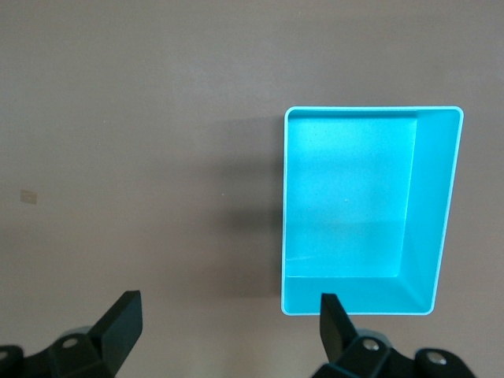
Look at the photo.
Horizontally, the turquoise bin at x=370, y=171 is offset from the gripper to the right.
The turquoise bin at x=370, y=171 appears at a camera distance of fifty-two centimetres.
